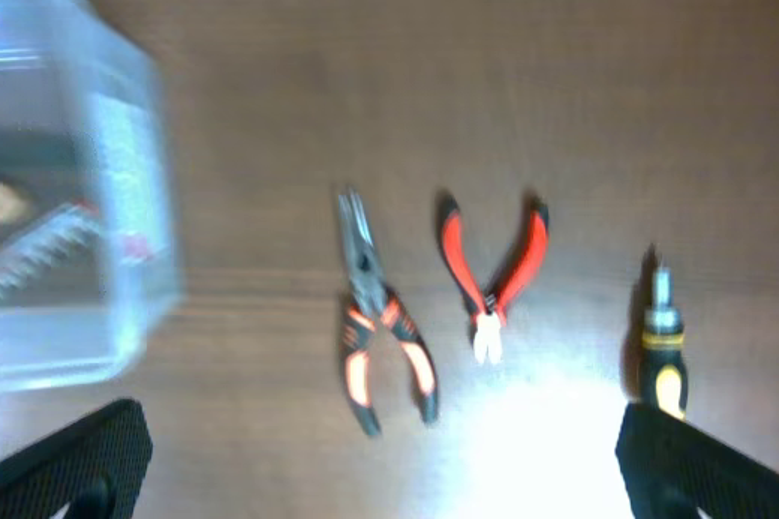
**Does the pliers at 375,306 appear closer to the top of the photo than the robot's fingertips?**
Yes.

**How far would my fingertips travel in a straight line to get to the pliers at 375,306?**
Estimated at 23.5 centimeters.

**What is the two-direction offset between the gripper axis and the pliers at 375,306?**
The gripper should go 0.6 centimeters left and 10.2 centimeters down.

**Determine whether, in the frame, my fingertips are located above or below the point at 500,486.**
In the frame, the fingertips are above the point at 500,486.

